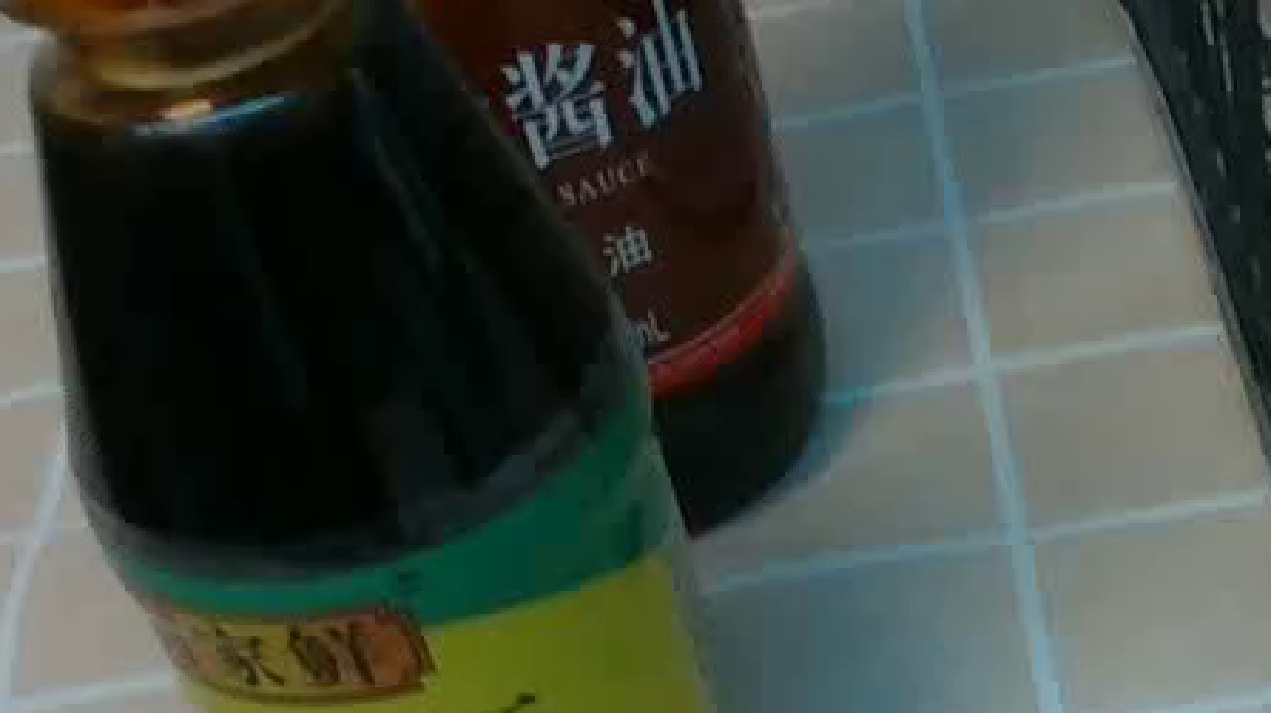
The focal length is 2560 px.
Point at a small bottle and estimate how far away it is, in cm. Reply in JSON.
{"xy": [376, 487], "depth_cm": 23.4}
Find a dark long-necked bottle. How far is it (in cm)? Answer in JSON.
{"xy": [618, 83], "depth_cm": 31.5}
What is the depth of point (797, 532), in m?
0.368
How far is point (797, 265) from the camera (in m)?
0.361
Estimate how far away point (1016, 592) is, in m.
0.353
